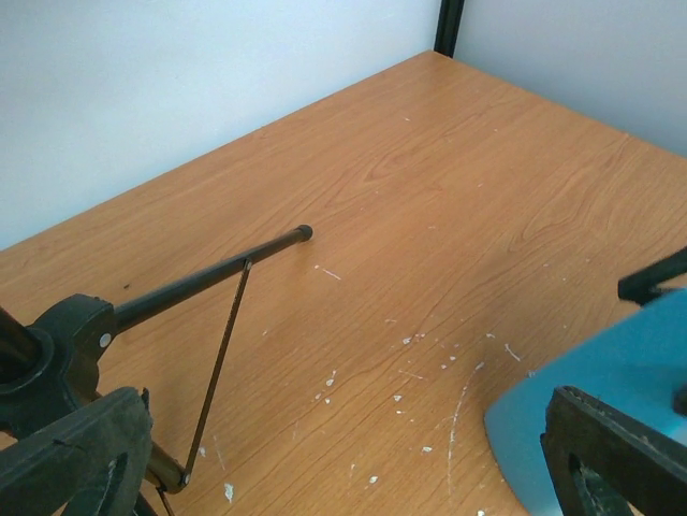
i need the depth for pixel [530, 325]
I need it in inches.
=> roughly 16 in
So how far away from us is pixel [224, 432] in this picture? I need it in inches.
=> roughly 13 in
For this image, determine the depth of pixel [171, 303]. I need it in inches.
=> roughly 9 in
Depth of pixel [191, 309] from the viewer? I need it in inches.
=> roughly 16 in
Can you see whether pixel [25, 445] or pixel [492, 188] is farther from the camera?
=> pixel [492, 188]
